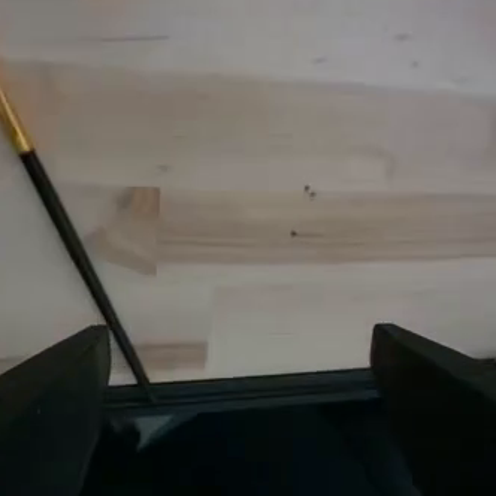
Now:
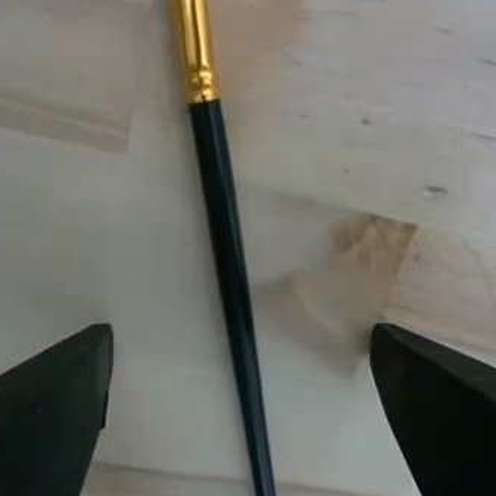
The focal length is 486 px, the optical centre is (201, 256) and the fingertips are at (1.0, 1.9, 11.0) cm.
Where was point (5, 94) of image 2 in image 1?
out of view
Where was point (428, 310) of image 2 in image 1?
[184, 230]
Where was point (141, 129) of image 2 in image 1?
out of view
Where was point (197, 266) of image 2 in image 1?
[49, 235]
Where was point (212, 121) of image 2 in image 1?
[34, 164]
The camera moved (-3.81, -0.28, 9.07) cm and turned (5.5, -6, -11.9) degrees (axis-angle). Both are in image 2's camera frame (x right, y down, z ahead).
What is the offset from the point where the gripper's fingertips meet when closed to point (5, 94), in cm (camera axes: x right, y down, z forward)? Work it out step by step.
Match in image 1: out of view, so can't triangulate
Depth by eye ≈ 9.2 cm
Right of the camera = (x - centre x) * depth / focal length = (5 - 201) * 9.2 / 486 = -3.7 cm
Down from the camera = (y - centre y) * depth / focal length = (94 - 256) * 9.2 / 486 = -3.1 cm
Offset = (right, down, depth) - fingertips = (-3.7, -3.1, 9.2) - (1.0, 1.9, 11.0) = (-4.7, -5.0, -1.8) cm
Is that point where the fingertips would close? no
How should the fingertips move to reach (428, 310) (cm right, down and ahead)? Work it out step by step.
Match in image 1: (184, 230)
Lens distortion: small
Without the rotation = (184, 230) rotated by (-5.5, 6, 11.9) degrees = (236, 279)
Shift in x = 236 - 428 = -192 px
Pixels from centre = 236 - 201 = 35 px
Depth = (focal length * move right - pixels from centre * move ahead) / shift = (486 * (-3.81) - 35 * 9.07) / (-192) = (-1851.66 - 317.45) / (-192) = -2169.11 / (-192) = 11.3 cm
Right of the camera = (x - centre x) * depth / focal length = (428 - 201) * 11.3 / 486 = 5.3 cm
Down from the camera = (y - centre y) * depth / focal length = (310 - 256) * 11.3 / 486 = 1.3 cm
Offset = (right, down, depth) - fingertips = (5.3, 1.3, 11.3) - (1.0, 1.9, 11.0) = (4.3, -0.6, 0.3) cm
Is that point where the fingertips would close? maybe
